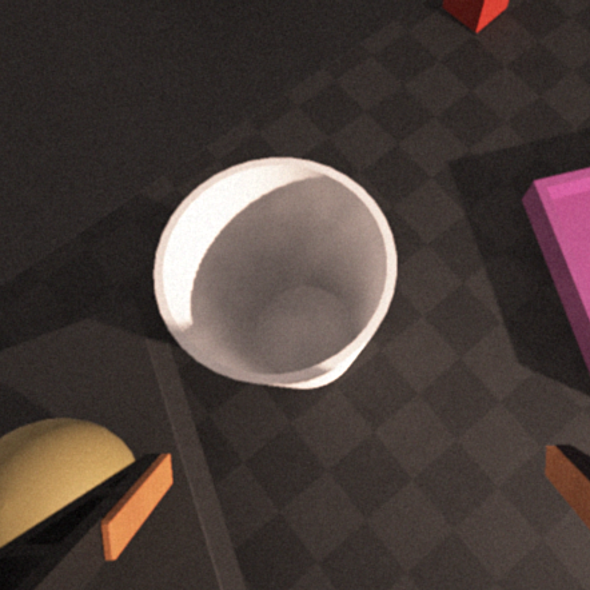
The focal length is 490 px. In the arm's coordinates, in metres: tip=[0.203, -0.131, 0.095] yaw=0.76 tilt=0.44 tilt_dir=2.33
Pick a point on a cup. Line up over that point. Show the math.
Cup: at (275, 272)
Where the gripper would land: (357, 461)
Error right in the image ≈ -0.038 m
Error up in the image ≈ 0.090 m
Image right, in the arm's axes = (cos(yaw), sin(yaw)) = (cos(0.76), sin(0.76)) = (0.725, 0.689)
Image up, in the arm's axes = (-sin(yaw), cos(yaw)) = (-0.689, 0.725)
Move = error right × image right + error up × image up = -0.038 × (0.725, 0.689) + 0.090 × (-0.689, 0.725) = (-0.090, 0.039) m
Target = tip + move = (0.203, -0.131) + (-0.090, 0.039) = (0.113, -0.092) m
Length of the move = √((-0.090)² + 0.039²) = 0.098 m
Lined up before the move (within 0.02 m)? 0.098 ≥ 0.02, so no
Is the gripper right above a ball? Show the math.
Ball: at (31, 479)
Where the gripper would land: (357, 461)
Error right in the image ≈ -0.102 m
Error up in the image ≈ -0.003 m
Image right, in the arm's axes = (cos(yaw), sin(yaw)) = (cos(0.76), sin(0.76)) = (0.725, 0.689)
Image up, in the arm's axes = (-sin(yaw), cos(yaw)) = (-0.689, 0.725)
Move = error right × image right + error up × image up = -0.102 × (0.725, 0.689) + (-0.003) × (-0.689, 0.725) = (-0.072, -0.072) m
Target = tip + move = (0.203, -0.131) + (-0.072, -0.072) = (0.131, -0.203) m
Length of the move = √((-0.072)² + (-0.072)²) = 0.102 m
Lined up (within 0.02 m)? 0.102 ≥ 0.02, so no
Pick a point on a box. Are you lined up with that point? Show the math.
Box: at (150, 414)
Where the gripper would land: (357, 461)
Error right in the image ≈ -0.090 m
Error up in the image ≈ 0.022 m
Image right, in the arm's axes = (cos(yaw), sin(yaw)) = (cos(0.76), sin(0.76)) = (0.725, 0.689)
Image up, in the arm's axes = (-sin(yaw), cos(yaw)) = (-0.689, 0.725)
Move = error right × image right + error up × image up = -0.090 × (0.725, 0.689) + 0.022 × (-0.689, 0.725) = (-0.080, -0.046) m
Target = tip + move = (0.203, -0.131) + (-0.080, -0.046) = (0.123, -0.177) m
Length of the move = √((-0.080)² + (-0.046)²) = 0.092 m
Lined up (within 0.02 m)? 0.092 ≥ 0.02, so no
